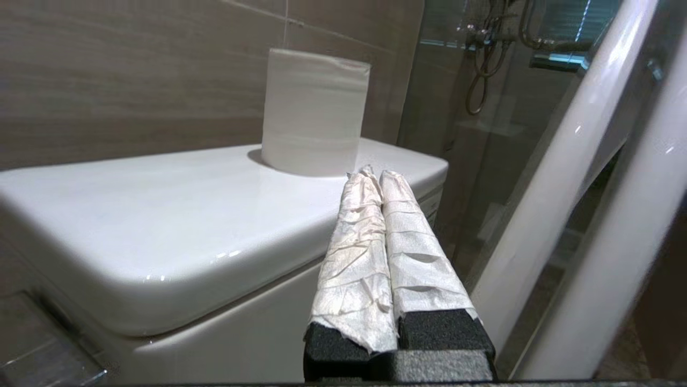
the cistern lid @ 187,215 or the toilet paper roll @ 313,110 nearer to camera
=> cistern lid
the spot at 312,220 or the spot at 258,249 nearer to camera
=> spot at 258,249
the spot at 503,110 or the spot at 123,102 nearer to camera
=> spot at 123,102
